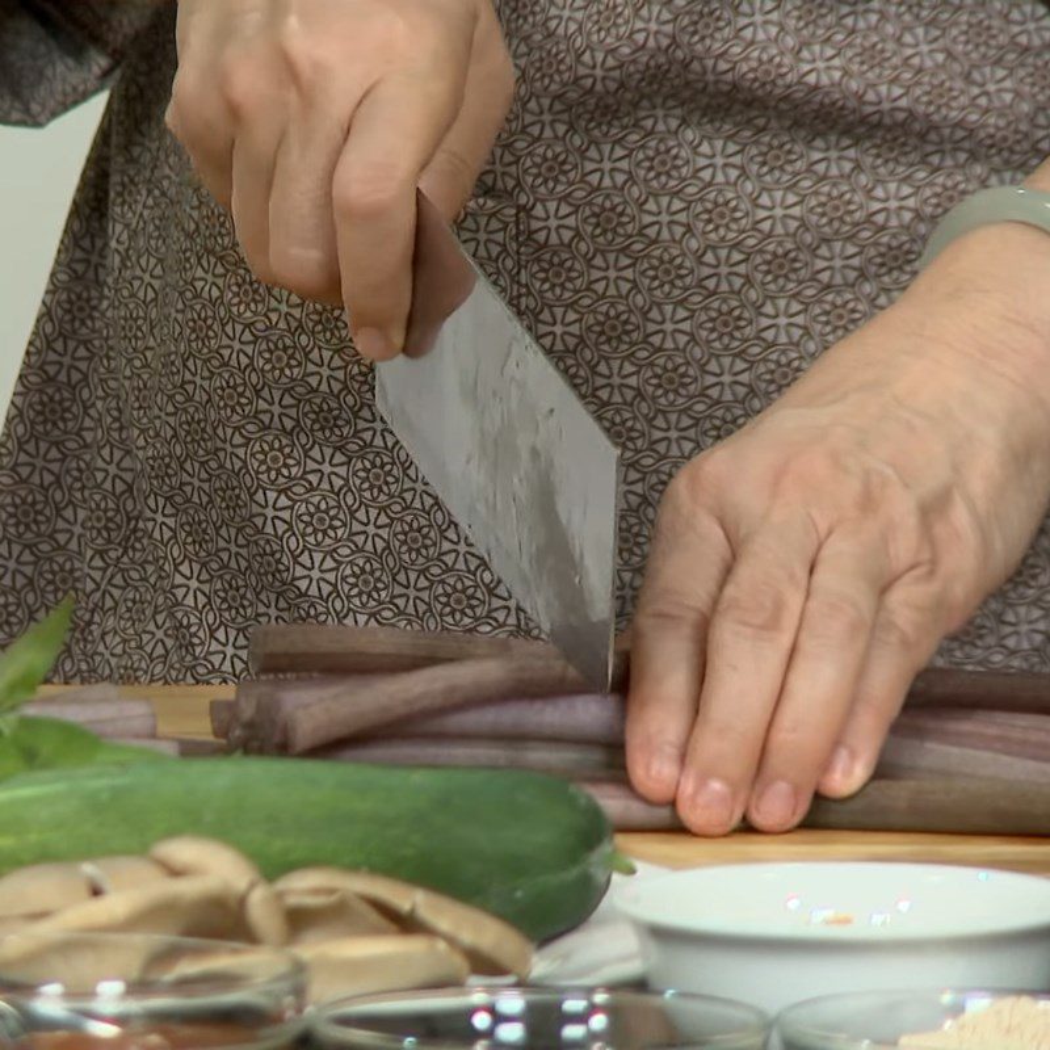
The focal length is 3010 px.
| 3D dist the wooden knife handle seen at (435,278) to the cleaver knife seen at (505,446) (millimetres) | 62 |
